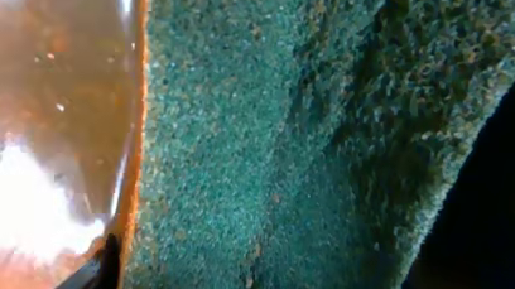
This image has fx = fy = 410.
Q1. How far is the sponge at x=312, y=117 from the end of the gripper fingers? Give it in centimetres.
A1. 4.6 cm

